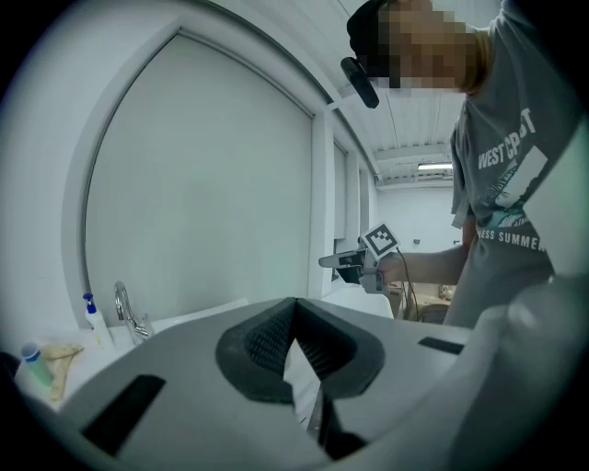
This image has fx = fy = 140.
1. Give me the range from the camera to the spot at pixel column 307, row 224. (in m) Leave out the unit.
1.308
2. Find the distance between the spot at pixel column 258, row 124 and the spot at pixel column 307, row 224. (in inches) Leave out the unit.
36.2
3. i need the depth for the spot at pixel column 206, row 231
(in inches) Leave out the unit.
24.8
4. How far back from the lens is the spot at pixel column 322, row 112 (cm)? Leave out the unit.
122.9
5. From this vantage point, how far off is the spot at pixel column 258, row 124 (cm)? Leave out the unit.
80.9
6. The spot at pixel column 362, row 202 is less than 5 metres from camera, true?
Yes.
